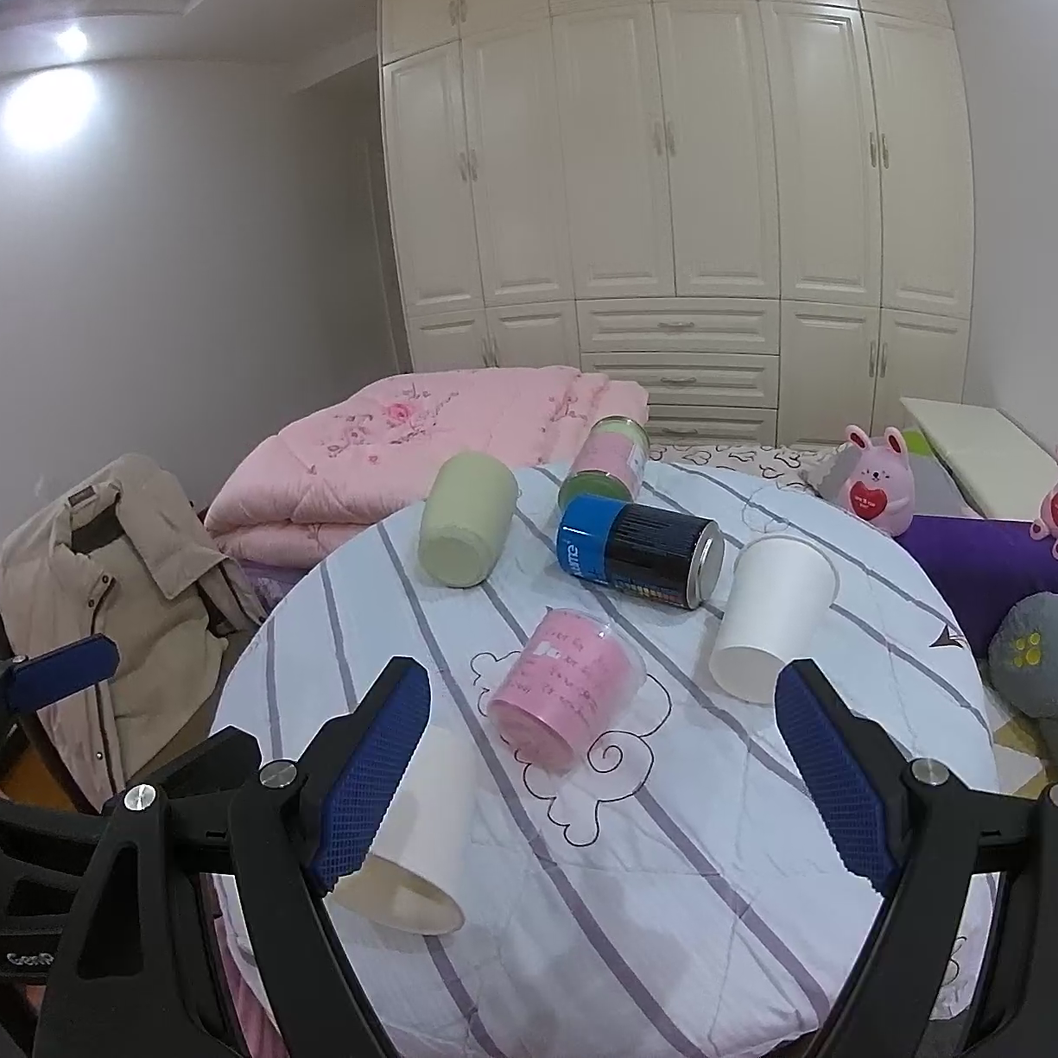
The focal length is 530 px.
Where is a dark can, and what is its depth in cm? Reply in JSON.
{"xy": [635, 548], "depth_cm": 36.4}
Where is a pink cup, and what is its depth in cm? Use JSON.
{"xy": [577, 674], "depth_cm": 26.0}
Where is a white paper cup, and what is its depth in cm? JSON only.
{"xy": [783, 592], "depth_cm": 29.1}
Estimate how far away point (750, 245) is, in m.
1.70
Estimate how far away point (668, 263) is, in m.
1.80
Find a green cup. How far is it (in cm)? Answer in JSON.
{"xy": [467, 514], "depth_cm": 40.4}
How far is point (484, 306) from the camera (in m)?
2.05
